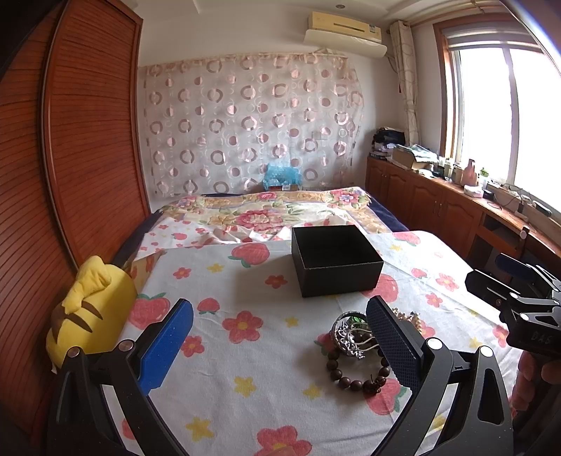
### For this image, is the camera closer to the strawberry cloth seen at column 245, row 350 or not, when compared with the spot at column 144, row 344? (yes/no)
no

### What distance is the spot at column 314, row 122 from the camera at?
76.1 in

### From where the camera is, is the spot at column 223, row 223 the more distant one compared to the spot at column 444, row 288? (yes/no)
yes

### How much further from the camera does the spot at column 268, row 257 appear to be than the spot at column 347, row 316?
5.8 in

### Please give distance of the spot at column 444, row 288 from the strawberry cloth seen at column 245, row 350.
14.2 in

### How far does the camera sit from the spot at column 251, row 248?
17.5 in

